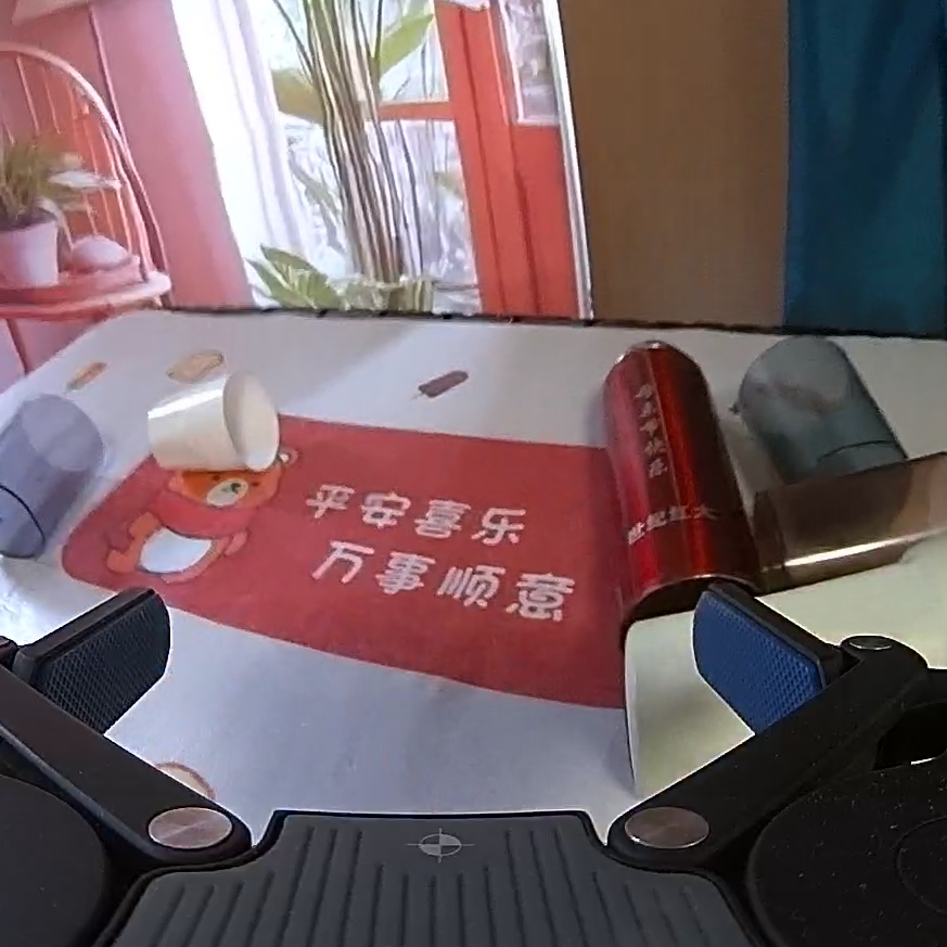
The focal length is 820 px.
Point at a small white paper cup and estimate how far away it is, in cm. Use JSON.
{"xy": [218, 422], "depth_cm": 47.3}
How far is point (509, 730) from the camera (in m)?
0.313
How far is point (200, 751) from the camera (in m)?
0.324
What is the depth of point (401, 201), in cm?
83.4
